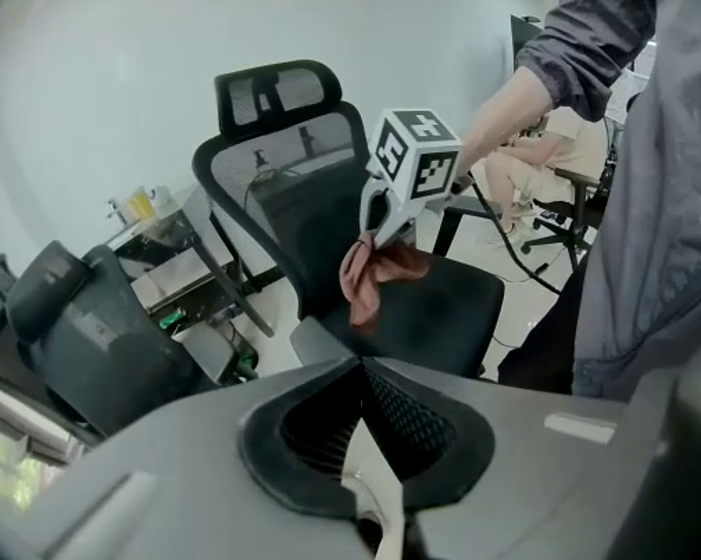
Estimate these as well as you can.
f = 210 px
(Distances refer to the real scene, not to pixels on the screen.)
The estimated distance from the spot at (336, 64) to the spot at (504, 350) is 1752 mm.
From where the picture was taken, the spot at (457, 96) is about 1206 mm away.
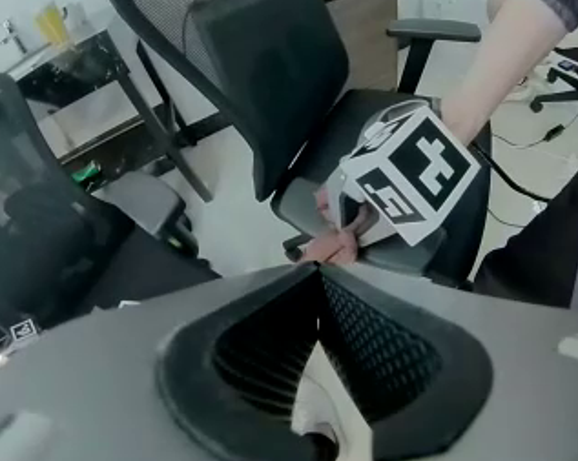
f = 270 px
The estimated distance from the spot at (206, 241) to the spot at (325, 88) is 814 mm.
From where the picture was taken, the spot at (392, 53) is about 978 mm away.
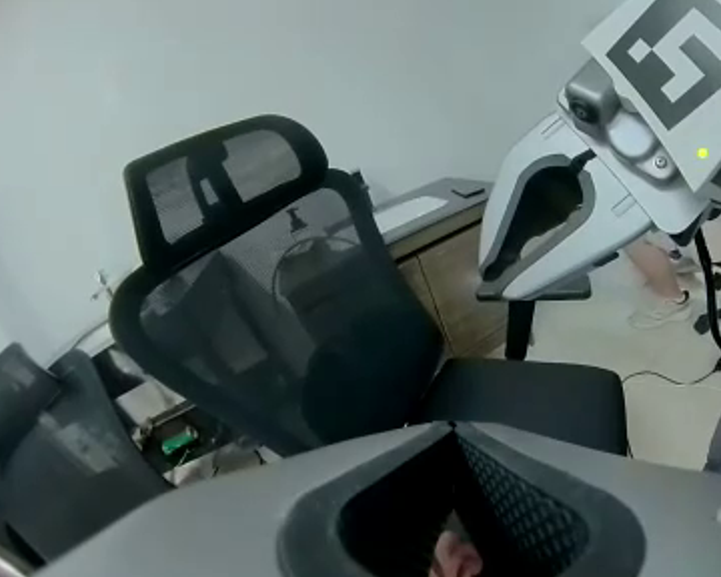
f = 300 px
The estimated distance from the spot at (591, 145) to the spot at (449, 301) is 894 mm.
From where the picture was taken, the spot at (553, 29) is about 1034 mm away.
